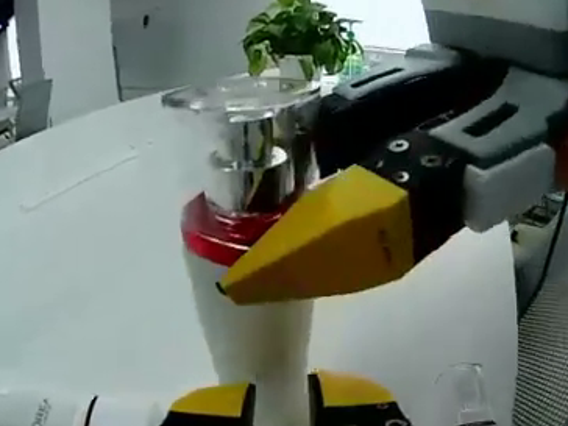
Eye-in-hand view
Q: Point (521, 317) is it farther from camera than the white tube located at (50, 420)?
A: yes
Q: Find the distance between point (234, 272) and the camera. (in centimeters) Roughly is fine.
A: around 8 cm
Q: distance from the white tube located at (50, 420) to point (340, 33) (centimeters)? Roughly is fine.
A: around 120 cm
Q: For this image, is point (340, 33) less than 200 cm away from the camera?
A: yes
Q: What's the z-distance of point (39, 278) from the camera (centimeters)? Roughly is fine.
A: around 25 cm
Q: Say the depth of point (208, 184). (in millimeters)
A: around 91 mm
